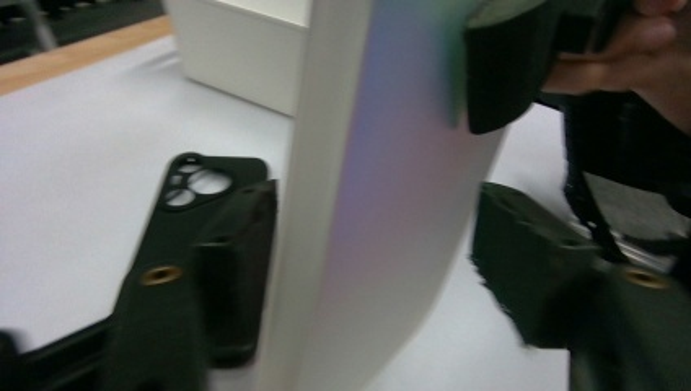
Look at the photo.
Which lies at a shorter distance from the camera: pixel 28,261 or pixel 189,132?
That would be pixel 28,261.
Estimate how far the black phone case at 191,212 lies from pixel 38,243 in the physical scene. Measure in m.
Best guess: 0.092 m.
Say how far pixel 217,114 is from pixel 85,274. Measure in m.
Close to 0.184 m.
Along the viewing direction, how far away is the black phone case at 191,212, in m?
0.239 m, roughly.
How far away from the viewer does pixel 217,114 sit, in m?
Estimated at 0.339 m.
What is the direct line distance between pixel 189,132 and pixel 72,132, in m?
Estimated: 0.093 m.
